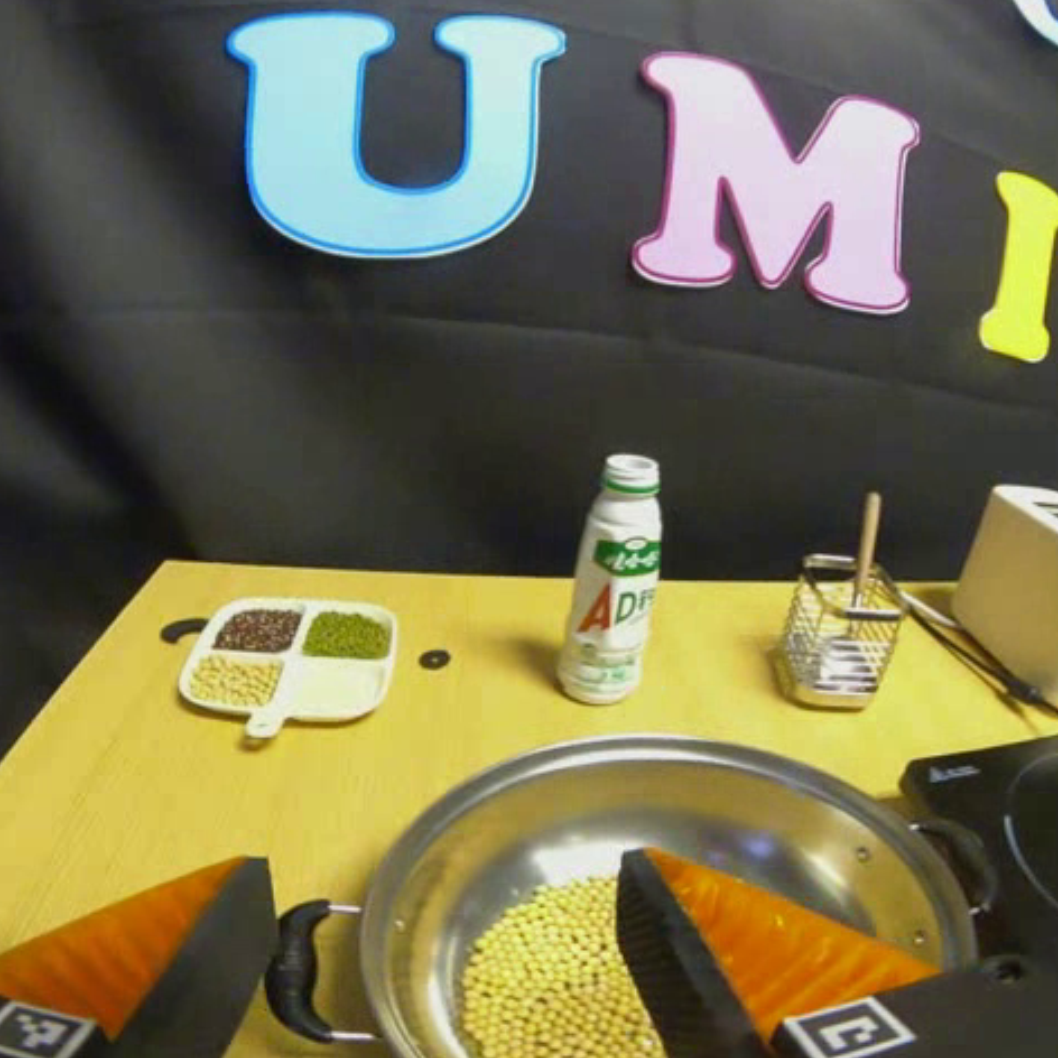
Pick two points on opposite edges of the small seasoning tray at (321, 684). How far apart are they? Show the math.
Actual span ≈ 16.4 cm
Opposite edges: (182, 670), (393, 670)
Apparent span = 393 − 182 = 211 px
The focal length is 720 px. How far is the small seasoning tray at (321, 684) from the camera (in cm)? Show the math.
Depth = focal length × actual span / apparent span = 720 × 16.4 / 211 = 56.0 cm
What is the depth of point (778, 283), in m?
0.690
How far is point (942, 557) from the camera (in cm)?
84.7
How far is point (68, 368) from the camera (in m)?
0.653
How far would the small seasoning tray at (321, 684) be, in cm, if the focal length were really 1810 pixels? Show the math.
Depth = focal length × actual span / apparent span = 1810 × 16.4 / 211 = 140.7 cm
